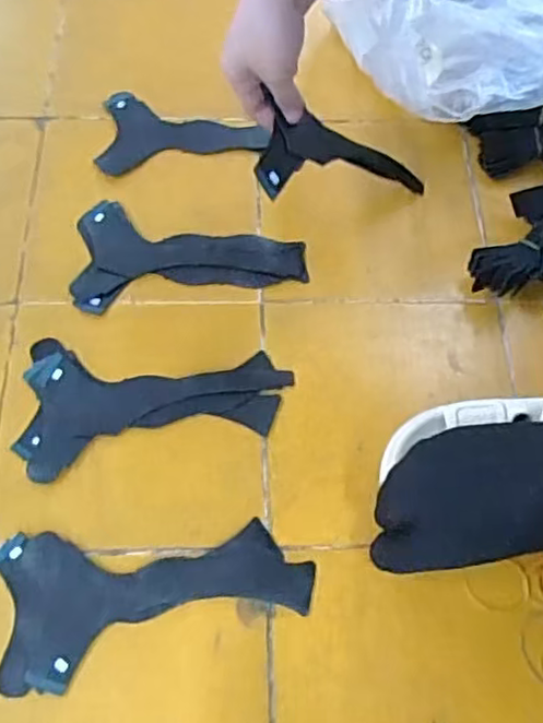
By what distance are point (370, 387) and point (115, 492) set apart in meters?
0.210

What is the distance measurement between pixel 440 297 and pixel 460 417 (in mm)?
136

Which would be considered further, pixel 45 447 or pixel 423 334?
pixel 423 334

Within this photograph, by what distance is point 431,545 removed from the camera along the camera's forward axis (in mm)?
477

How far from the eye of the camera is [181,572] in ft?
1.667

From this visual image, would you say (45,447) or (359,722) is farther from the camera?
(45,447)

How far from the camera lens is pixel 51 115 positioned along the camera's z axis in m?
0.672

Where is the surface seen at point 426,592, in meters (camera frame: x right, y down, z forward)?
(0.109, 0.161, 0.515)

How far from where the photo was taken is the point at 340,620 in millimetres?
504

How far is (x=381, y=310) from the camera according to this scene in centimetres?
60.0

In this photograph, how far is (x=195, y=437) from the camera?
54.8 cm

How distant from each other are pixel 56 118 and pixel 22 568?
403mm

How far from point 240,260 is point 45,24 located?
33.7cm

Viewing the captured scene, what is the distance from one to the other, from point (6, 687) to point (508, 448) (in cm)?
36.0

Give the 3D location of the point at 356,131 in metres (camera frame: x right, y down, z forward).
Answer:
(0.082, -0.220, 0.679)

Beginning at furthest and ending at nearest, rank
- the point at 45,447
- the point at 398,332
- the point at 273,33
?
1. the point at 398,332
2. the point at 45,447
3. the point at 273,33

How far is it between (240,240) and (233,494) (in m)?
0.216

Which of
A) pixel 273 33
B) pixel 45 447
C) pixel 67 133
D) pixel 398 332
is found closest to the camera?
pixel 273 33

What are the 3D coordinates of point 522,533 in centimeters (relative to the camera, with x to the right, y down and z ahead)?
(16.1, 10.9, 46.7)

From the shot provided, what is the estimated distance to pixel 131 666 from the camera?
0.483 m

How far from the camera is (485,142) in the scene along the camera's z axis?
2.182 feet

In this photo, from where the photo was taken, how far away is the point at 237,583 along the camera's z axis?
1.662 ft

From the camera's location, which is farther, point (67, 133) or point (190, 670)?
point (67, 133)
